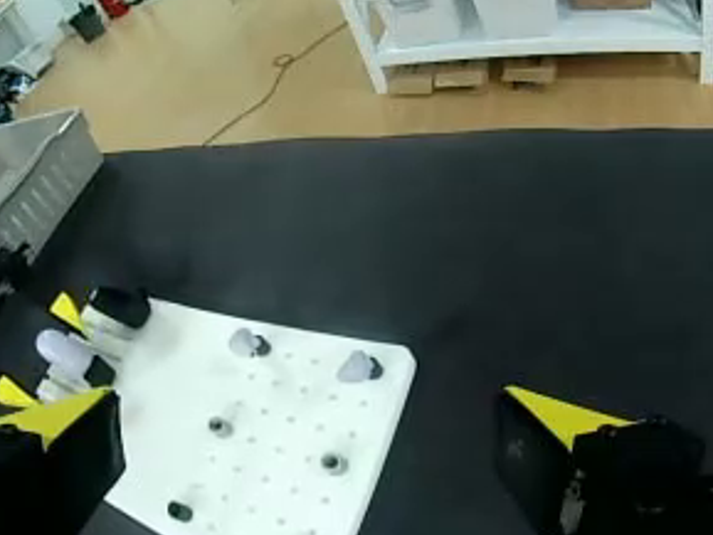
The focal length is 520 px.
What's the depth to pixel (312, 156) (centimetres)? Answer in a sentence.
The camera is 45.9 cm from pixel (312, 156).
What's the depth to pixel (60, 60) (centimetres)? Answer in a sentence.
The camera is 378.2 cm from pixel (60, 60).
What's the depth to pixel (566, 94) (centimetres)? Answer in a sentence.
The camera is 148.5 cm from pixel (566, 94).
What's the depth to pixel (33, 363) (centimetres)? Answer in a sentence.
The camera is 41.7 cm from pixel (33, 363).
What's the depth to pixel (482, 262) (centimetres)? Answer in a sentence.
The camera is 33.2 cm from pixel (482, 262).
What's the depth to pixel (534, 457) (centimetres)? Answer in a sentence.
The camera is 8.9 cm from pixel (534, 457).
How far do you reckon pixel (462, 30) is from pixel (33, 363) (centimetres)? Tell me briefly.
Around 154.0 cm.
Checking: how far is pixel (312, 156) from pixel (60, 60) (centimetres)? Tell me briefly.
About 451.3 cm apart.
